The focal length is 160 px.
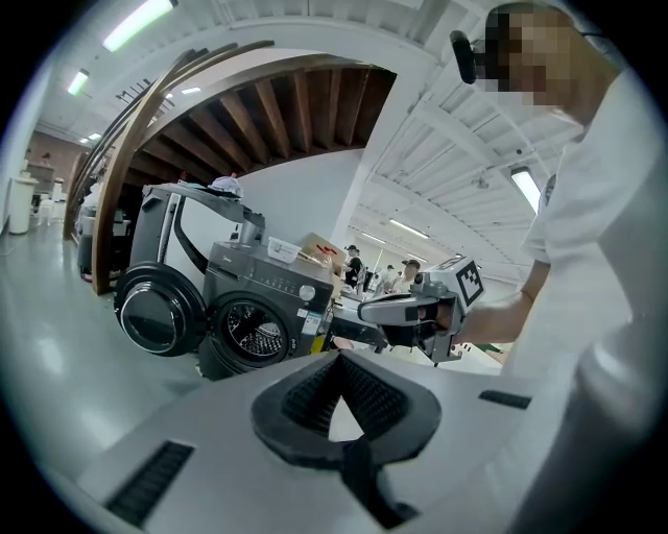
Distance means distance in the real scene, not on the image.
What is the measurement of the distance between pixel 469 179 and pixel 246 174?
120.24 inches

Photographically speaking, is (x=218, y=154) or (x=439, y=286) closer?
(x=439, y=286)

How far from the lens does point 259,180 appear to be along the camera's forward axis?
72.96 inches

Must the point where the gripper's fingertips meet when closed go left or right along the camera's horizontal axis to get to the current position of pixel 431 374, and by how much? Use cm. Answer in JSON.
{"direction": "right", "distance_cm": 4.1}

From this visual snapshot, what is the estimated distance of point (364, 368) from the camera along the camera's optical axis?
81 millimetres

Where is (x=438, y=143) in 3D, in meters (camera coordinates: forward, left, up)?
(1.333, -1.190, 1.458)

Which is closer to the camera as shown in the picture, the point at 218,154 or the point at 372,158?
the point at 218,154

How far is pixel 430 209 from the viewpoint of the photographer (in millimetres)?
2721

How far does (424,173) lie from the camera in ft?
6.586

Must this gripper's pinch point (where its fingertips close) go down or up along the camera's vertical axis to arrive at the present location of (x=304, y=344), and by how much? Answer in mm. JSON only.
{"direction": "down", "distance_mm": 300}

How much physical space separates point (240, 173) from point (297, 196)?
0.897m

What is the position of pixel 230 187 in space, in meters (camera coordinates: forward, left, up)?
(0.868, 0.705, 0.550)

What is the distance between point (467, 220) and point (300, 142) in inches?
130.15

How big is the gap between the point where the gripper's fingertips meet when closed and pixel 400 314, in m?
0.107

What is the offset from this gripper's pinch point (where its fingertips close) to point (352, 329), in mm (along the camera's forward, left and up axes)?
(1021, -115, -395)

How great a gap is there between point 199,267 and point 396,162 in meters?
2.698

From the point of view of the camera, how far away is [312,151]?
5.949 feet

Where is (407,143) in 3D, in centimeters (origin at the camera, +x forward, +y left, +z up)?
(157.6, -90.8, 159.6)

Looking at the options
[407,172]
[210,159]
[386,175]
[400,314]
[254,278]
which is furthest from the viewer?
[386,175]

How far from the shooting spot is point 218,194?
83.0 cm

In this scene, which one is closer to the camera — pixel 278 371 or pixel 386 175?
pixel 278 371

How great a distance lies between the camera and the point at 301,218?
6.610 feet

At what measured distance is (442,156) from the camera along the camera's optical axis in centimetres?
150.8

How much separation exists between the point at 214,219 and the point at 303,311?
2.432 feet

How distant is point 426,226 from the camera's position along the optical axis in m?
3.705

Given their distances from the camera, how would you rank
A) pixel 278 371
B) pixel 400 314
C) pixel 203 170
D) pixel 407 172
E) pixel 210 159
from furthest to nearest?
pixel 407 172 → pixel 203 170 → pixel 210 159 → pixel 400 314 → pixel 278 371

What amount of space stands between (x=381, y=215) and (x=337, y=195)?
263.8cm
